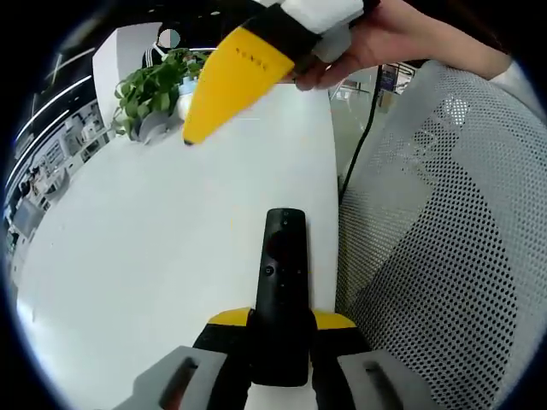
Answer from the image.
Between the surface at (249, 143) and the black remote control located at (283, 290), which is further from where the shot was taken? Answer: The farther one is the surface at (249, 143).
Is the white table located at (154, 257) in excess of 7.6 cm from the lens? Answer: yes
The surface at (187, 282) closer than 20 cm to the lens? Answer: yes
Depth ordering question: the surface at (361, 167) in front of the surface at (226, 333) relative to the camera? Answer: no
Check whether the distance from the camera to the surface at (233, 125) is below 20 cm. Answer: no
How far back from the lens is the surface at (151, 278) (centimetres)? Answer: 13.9 cm from the camera.
